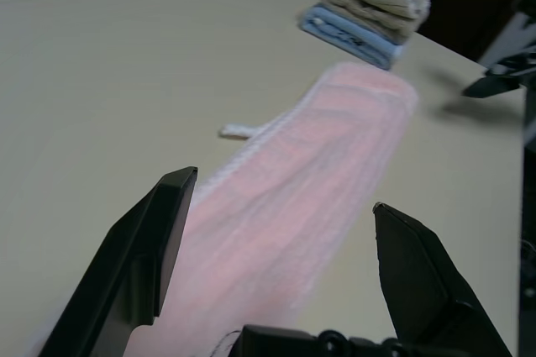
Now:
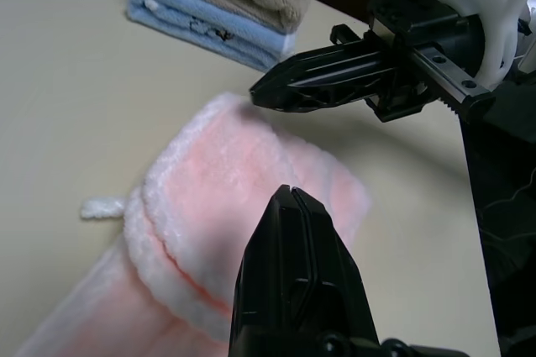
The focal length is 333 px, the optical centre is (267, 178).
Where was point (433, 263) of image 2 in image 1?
[477, 188]
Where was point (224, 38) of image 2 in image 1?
[358, 44]
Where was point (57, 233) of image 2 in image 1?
[274, 119]
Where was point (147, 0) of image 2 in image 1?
[315, 18]
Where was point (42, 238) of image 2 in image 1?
[268, 119]
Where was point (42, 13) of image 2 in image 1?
[257, 21]
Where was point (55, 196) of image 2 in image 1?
[272, 104]
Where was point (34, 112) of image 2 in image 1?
[259, 68]
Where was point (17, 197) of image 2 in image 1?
[256, 101]
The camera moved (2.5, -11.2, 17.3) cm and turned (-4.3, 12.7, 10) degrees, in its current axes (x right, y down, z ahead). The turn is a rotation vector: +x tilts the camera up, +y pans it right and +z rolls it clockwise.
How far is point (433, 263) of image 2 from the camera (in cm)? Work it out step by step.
In image 1: (477, 188)
Lens distortion: small
Without the rotation = (477, 188) rotated by (4.3, -12.7, -10) degrees = (383, 136)
Shift in y = 136 - 263 = -127 px
Pixels from centre = 136 - 178 = -42 px
Depth = (focal length * move down - pixels from centre * move ahead) / shift = (333 * (-11.2) - (-42) * 17.3) / (-127) = (-3729.6 - (-726.6)) / (-127) = -3003 / (-127) = 23.6 cm
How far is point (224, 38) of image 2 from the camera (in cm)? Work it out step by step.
In image 1: (358, 44)
Lens distortion: small
Without the rotation = (358, 44) rotated by (4.3, -12.7, -10) degrees = (257, 11)
Shift in x = 257 - 224 = 33 px
Pixels from centre = 257 - 267 = -10 px
Depth = (focal length * move right - pixels from centre * move ahead) / shift = (333 * 2.5 - (-10) * 17.3) / 33 = (832.5 - (-173)) / 33 = 1005.5 / 33 = 30.5 cm
